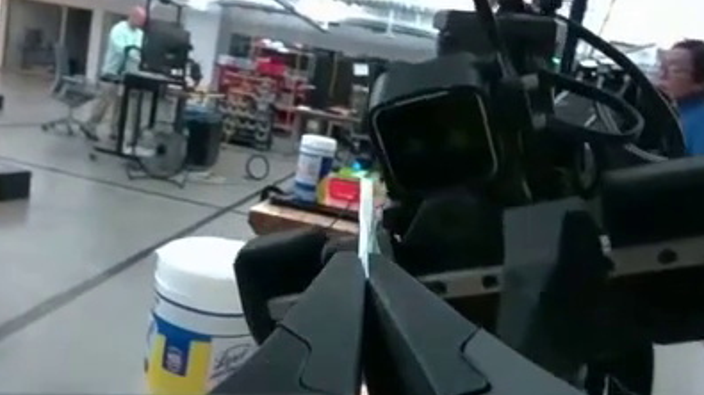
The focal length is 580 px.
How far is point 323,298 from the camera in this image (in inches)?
3.35

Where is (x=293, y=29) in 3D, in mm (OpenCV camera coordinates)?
(-559, -1583, 5378)

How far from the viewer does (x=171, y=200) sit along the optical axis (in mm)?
4962

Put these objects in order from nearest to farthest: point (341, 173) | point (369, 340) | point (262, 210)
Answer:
point (369, 340) < point (262, 210) < point (341, 173)

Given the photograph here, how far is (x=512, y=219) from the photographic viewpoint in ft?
0.685

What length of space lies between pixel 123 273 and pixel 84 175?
2.283 m

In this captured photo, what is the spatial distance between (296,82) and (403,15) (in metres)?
1.157

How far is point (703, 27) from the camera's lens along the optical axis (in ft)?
14.699

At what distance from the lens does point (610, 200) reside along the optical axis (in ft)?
0.676

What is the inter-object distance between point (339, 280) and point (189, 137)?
575.4 cm

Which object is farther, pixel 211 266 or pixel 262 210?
pixel 262 210

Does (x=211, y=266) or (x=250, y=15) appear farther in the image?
(x=250, y=15)

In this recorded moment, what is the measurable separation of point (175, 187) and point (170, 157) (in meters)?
0.484

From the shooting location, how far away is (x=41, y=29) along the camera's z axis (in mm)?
5293

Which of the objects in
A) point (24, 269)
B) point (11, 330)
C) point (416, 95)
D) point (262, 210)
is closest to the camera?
point (416, 95)

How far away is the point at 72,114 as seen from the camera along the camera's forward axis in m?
5.609

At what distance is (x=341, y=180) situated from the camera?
1.856m

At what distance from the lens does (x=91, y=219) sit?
4.007 metres

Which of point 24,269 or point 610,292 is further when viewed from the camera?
point 24,269

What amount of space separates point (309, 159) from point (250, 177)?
12.751ft

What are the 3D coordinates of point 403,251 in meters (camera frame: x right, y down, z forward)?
(0.021, 0.022, 0.239)

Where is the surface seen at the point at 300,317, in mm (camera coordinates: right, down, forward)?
(-7, 16, 78)

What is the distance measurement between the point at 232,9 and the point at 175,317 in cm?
530.5
